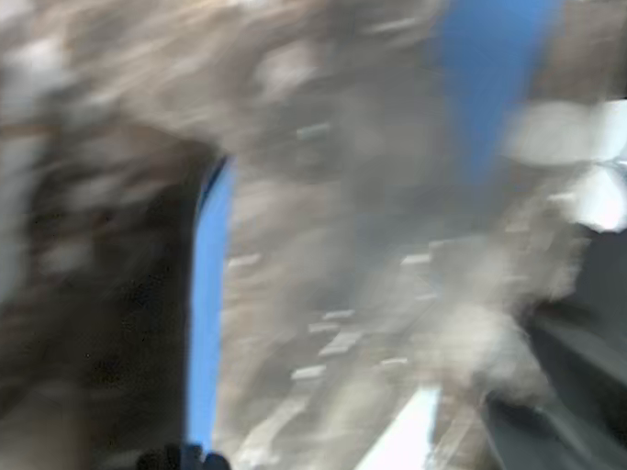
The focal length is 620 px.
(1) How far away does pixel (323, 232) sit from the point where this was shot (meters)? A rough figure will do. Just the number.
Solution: 0.18
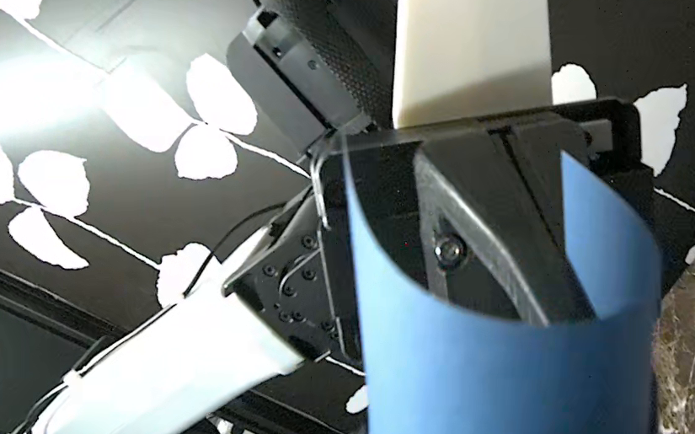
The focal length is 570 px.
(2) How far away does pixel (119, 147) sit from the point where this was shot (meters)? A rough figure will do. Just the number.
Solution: 0.73
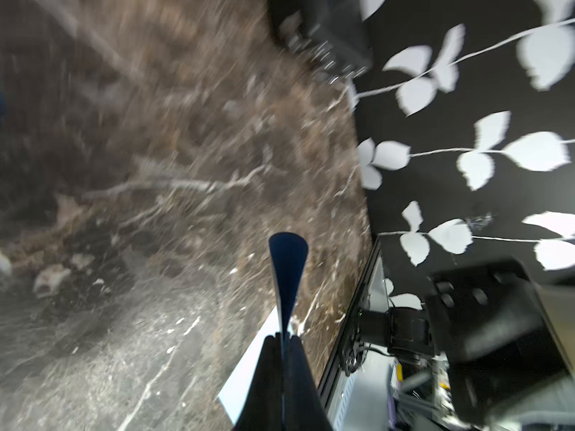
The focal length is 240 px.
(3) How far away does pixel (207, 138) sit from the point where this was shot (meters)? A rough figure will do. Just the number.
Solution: 0.22
